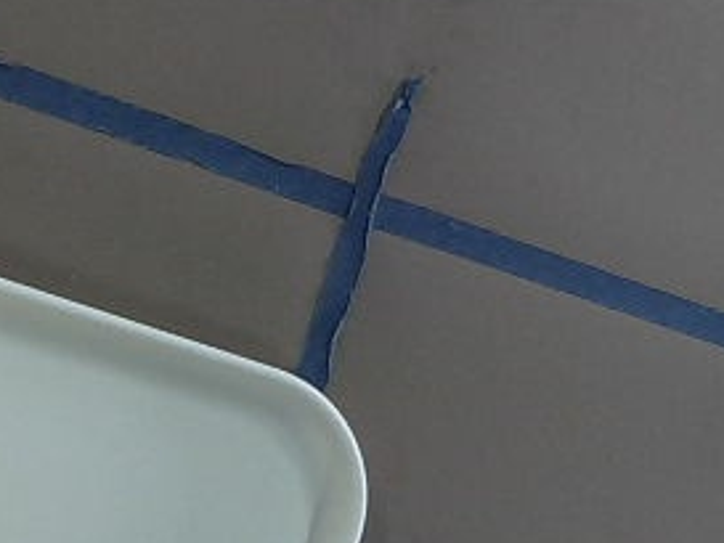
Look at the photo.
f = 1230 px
For this image, determine the depth of point [194, 284]. -> Approx. 327 mm
Report the point-to-point distance between point [590, 215] and point [348, 472]. -> Approx. 103 mm
Please verify whether the lens is less than 300 mm from point [690, 226]. -> No
Quick check: how far is point [690, 226] from point [163, 274]? -> Approx. 156 mm
If I'm looking through this camera, how far away is point [348, 472]? -> Approx. 324 mm
For this image, determine the depth of point [335, 136]. -> Approx. 339 mm
From the camera, how far is point [590, 215]? -> Approx. 357 mm
